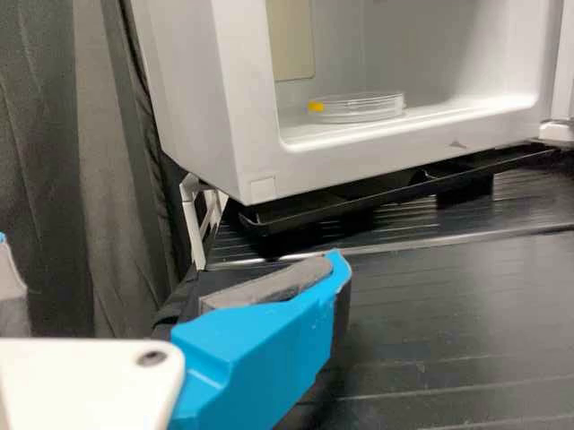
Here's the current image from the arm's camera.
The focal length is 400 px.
**Question:** Distance of point (256,96) from the lens?
**Answer:** 10.3 inches.

**Question:** Distance of point (98,159) from the lens?
**Answer:** 28.0 inches.

**Question:** Distance of point (376,152) from the lens?
**Answer:** 12.5 inches.

**Question:** Distance of point (528,93) from the lens?
**Answer:** 15.3 inches.

**Question:** Distance of point (76,296) from the lens?
**Answer:** 30.2 inches.

**Question:** Distance of point (378,325) from the lens?
**Answer:** 7.9 inches.

